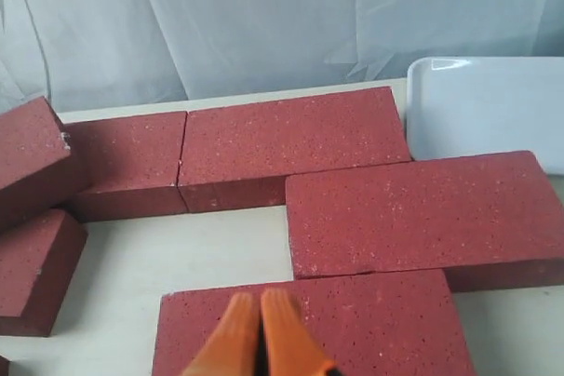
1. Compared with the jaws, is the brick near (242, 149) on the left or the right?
left
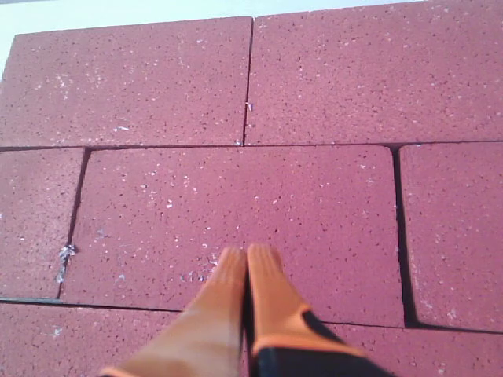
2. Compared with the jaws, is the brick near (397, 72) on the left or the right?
right
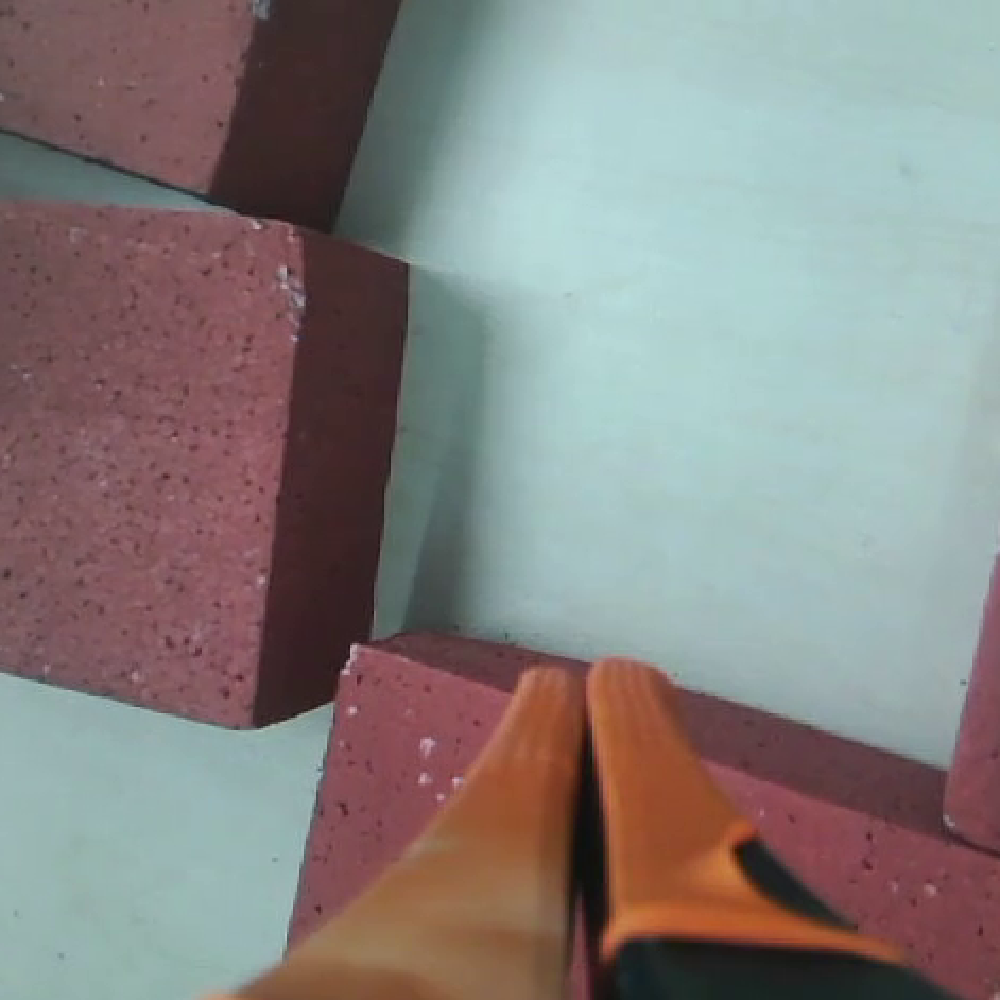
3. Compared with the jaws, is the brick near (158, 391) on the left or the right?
left
